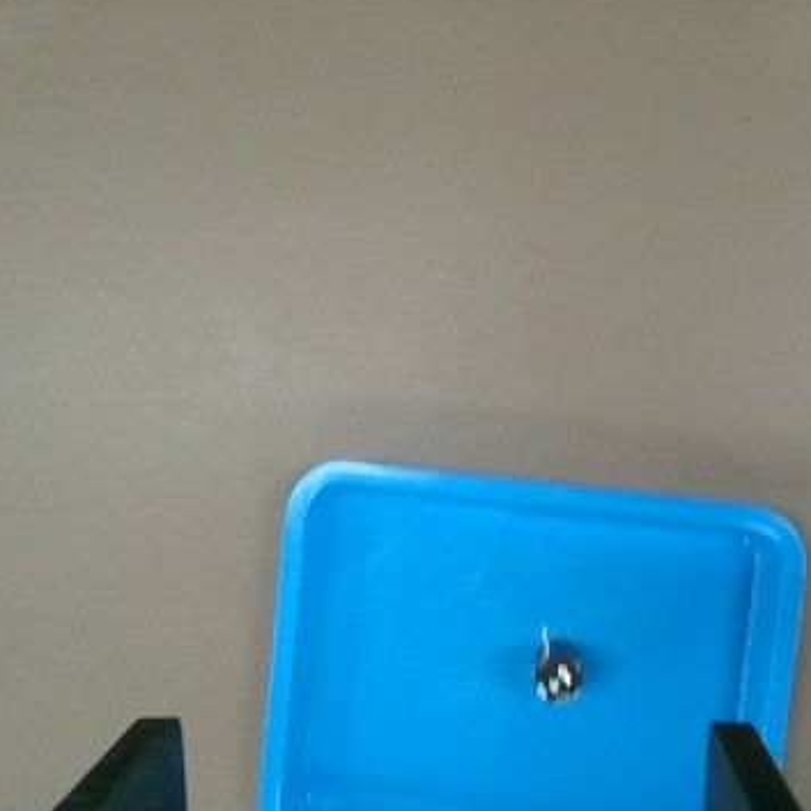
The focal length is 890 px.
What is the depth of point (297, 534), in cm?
57.6
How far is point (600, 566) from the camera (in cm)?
59.3
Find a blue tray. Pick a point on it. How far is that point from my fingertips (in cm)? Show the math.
Where the fingertips would meet: pixel (445, 771), depth ≈ 16.4 cm
Blue tray: pixel (414, 747), depth ≈ 59.9 cm
Forward = object depth - fingertip depth = 59.9 - 16.4 = 43.5 cm
Right of the fingertips ≈ -4.8 cm
Down from the fingertips ≈ 14.9 cm
Distance = √(forward² + right² + down²) = √(43.5² + (-4.8)² + 14.9²) = 46.2 cm
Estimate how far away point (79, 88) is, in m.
0.606
